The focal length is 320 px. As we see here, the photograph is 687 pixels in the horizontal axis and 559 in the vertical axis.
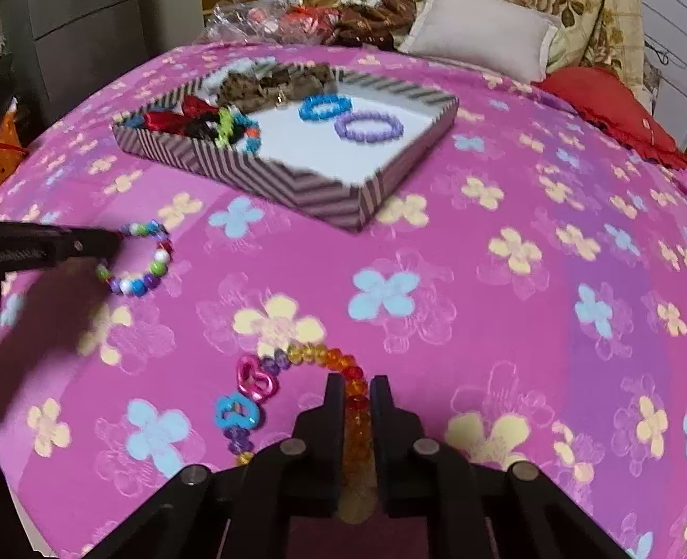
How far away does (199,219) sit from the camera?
0.211 metres

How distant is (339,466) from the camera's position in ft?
0.239

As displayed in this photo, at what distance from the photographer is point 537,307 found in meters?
0.167

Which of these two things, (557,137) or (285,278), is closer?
(285,278)

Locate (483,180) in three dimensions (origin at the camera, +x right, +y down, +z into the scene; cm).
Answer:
(11.9, -8.6, 24.8)

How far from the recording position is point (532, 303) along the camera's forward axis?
168 millimetres

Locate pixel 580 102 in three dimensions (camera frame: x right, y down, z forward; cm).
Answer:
(49.5, -38.8, 46.6)

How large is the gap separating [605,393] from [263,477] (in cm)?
18.2

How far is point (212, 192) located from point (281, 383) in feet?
0.546

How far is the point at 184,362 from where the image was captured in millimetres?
143

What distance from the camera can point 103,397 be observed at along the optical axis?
0.127 metres

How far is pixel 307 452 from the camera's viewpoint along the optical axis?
0.075 m

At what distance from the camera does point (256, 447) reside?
0.118 meters

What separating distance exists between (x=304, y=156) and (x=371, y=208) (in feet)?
0.322

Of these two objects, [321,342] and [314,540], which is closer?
[314,540]

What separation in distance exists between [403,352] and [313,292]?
0.057 m

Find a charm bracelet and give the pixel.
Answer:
(256,389)

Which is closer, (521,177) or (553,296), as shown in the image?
(553,296)
